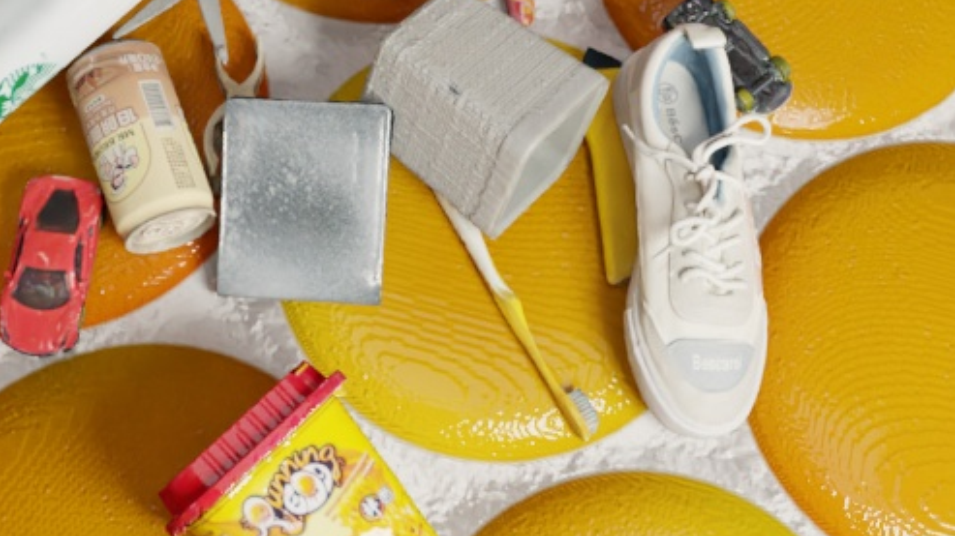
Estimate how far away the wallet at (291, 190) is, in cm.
102.4
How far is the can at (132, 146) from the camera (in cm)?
103.6
